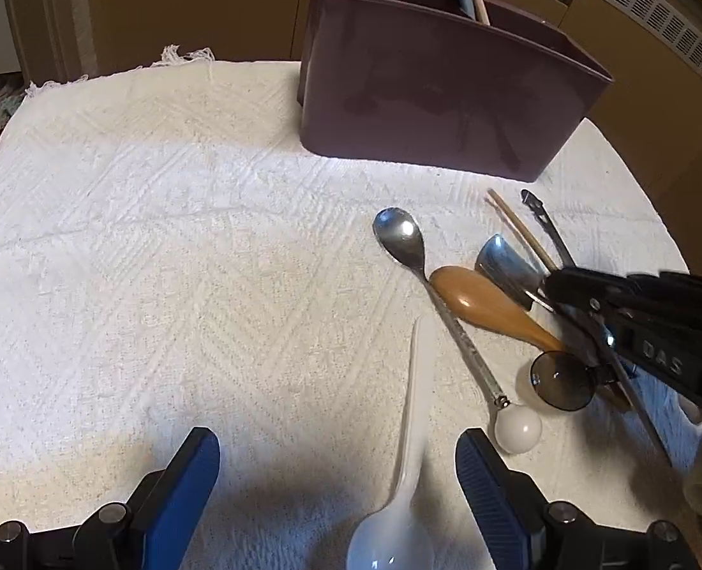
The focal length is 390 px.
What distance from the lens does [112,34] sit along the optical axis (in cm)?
66.0

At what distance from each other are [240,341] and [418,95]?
0.523ft

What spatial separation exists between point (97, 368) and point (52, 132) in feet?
0.64

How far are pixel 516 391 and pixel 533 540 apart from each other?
0.12m

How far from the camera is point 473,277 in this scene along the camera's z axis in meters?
0.19

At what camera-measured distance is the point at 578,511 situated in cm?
6.7

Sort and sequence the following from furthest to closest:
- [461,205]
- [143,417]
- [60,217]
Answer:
[461,205] > [60,217] > [143,417]

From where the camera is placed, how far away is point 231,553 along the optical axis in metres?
0.11

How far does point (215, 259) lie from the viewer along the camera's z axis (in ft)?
0.58

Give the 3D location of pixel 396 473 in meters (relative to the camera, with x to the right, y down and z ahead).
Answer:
(0.019, 0.075, 0.144)

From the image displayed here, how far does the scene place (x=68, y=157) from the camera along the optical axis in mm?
196

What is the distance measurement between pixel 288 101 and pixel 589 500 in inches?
12.25

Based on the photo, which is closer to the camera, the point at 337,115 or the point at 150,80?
the point at 337,115

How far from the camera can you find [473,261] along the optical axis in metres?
0.21

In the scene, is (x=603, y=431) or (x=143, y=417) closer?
(x=143, y=417)

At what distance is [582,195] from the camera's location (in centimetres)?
28.6

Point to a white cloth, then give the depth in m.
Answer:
(149, 252), 0.173 m

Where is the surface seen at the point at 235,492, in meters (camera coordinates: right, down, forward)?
(-0.043, 0.076, 0.127)

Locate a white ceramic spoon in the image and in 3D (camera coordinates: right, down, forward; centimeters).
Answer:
(397, 508), at (1.9, 8.7, 13.5)

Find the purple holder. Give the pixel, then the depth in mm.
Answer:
(437,86), 194 mm

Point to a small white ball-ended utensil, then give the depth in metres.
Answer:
(517, 428), 0.154 metres
